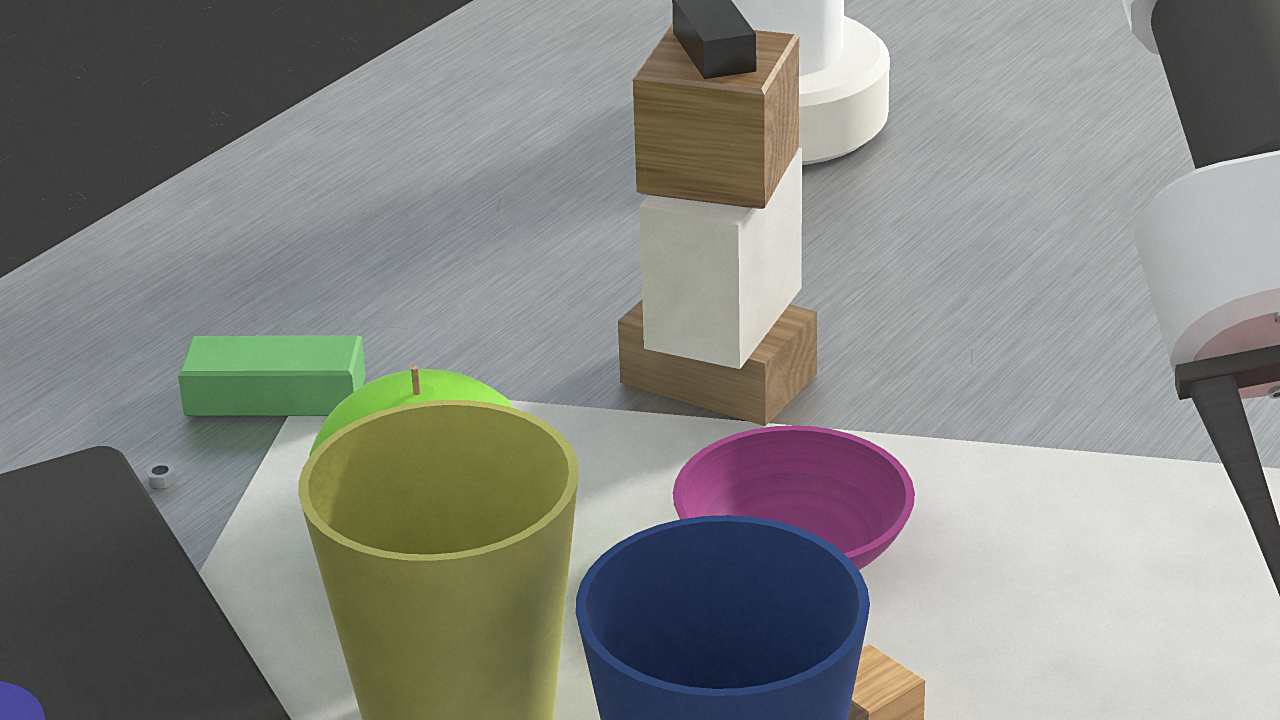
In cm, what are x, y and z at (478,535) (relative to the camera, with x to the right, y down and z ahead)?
(-5.2, 5.6, 84.2)

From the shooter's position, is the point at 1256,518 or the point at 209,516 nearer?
the point at 1256,518

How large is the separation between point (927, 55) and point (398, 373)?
44.4cm

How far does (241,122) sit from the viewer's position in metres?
2.891

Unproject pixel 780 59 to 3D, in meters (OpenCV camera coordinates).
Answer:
(0.050, -0.107, 0.938)

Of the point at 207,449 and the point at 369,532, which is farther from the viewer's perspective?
the point at 207,449

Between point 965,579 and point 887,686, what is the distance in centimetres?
9.6

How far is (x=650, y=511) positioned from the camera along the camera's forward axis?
0.941m

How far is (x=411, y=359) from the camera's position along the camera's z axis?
3.392 ft

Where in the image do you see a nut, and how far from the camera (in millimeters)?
[161,475], 962 millimeters

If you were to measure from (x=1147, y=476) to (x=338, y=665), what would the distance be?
30.1cm

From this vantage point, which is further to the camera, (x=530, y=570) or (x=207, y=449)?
(x=207, y=449)

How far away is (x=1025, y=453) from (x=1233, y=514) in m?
0.080

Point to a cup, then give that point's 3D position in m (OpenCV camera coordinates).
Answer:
[446, 605], at (-0.057, 0.072, 0.766)

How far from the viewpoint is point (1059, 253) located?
108.9 centimetres

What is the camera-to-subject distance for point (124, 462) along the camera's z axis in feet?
3.138

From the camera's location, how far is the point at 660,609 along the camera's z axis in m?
0.790

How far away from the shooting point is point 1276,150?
0.746 m

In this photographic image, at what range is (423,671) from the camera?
0.784 metres
